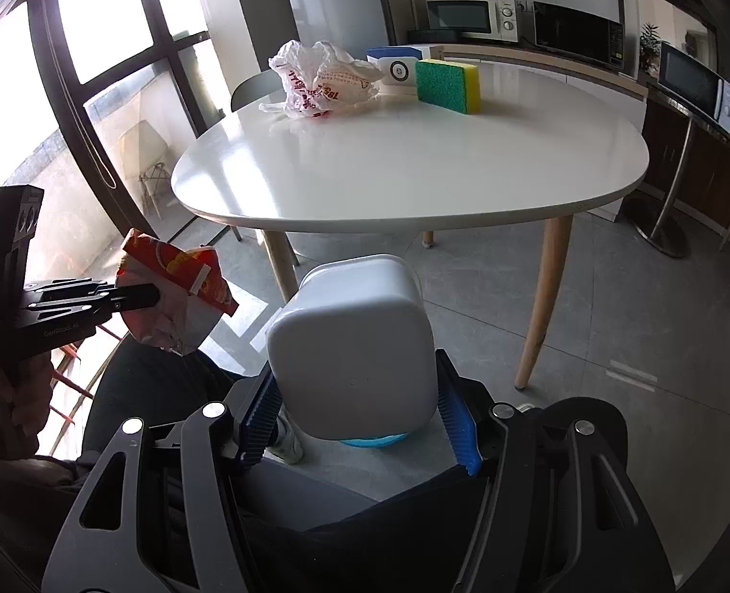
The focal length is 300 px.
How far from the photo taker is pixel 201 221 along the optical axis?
165.4cm

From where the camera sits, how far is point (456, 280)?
105.4 cm

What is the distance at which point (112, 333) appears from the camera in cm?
104.2

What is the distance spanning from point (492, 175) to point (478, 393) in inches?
6.15

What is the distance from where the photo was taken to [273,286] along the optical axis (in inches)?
47.04

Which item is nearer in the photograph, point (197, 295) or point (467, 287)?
point (197, 295)

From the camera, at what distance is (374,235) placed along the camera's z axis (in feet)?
4.210

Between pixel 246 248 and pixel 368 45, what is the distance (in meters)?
1.186

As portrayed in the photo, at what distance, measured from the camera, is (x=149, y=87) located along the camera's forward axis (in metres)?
1.045

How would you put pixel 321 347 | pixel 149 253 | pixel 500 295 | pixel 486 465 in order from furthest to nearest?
1. pixel 500 295
2. pixel 149 253
3. pixel 321 347
4. pixel 486 465

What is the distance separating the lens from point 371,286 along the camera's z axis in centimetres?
9.7

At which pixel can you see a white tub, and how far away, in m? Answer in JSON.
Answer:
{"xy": [356, 344], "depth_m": 0.089}

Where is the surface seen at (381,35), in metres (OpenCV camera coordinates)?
(0.082, -1.184, 0.954)

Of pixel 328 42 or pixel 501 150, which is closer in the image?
pixel 501 150

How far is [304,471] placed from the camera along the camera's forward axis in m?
0.719

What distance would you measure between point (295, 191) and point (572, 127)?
0.312 metres

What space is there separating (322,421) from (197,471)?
5.6cm

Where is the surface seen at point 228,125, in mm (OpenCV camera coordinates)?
(-253, -316, 440)
